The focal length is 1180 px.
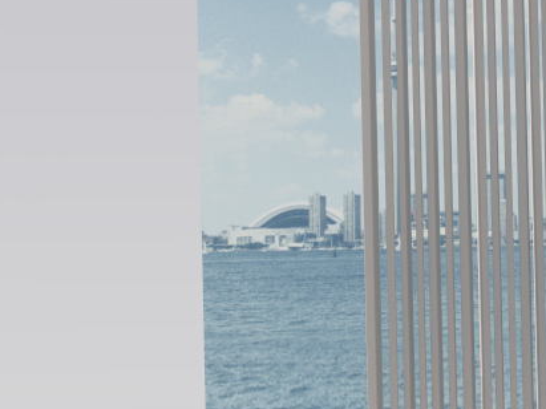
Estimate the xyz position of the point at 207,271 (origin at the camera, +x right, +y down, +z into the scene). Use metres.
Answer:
(-1.81, 1.89, 33.46)

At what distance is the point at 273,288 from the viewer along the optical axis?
108 ft

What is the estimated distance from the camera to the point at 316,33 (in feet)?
108

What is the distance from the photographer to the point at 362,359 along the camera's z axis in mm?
32191

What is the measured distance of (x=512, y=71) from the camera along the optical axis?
31.4 metres

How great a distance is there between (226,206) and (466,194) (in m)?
31.4

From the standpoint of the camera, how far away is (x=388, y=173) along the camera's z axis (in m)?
2.03

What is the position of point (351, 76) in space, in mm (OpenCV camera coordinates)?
(2167, -3533, 32549)

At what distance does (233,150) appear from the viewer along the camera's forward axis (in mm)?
33386

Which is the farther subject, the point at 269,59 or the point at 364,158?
the point at 269,59

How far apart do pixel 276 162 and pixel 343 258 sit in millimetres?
3266

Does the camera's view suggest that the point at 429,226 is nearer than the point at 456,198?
Yes

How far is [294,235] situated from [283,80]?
171 inches

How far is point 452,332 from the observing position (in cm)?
204

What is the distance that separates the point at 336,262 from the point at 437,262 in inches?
1200

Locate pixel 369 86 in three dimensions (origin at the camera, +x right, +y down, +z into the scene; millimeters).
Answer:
(167, -202, 2026)

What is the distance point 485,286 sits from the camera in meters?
2.06

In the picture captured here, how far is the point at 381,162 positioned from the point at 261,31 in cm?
507

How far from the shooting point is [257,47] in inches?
1311

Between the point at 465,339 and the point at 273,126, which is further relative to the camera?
the point at 273,126

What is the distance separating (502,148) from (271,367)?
8.80 m
